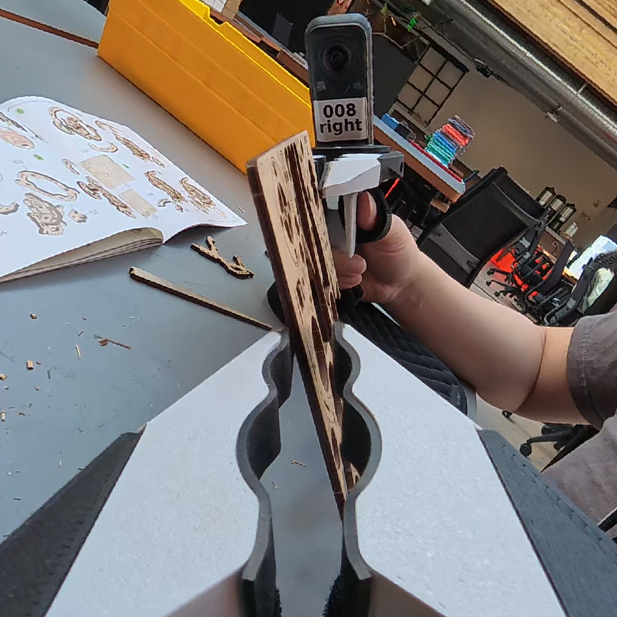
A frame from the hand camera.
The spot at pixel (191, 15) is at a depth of 0.597 m.
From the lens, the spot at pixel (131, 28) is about 0.622 m away.
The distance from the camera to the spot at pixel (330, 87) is 0.403 m.
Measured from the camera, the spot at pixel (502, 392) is 0.475 m away.
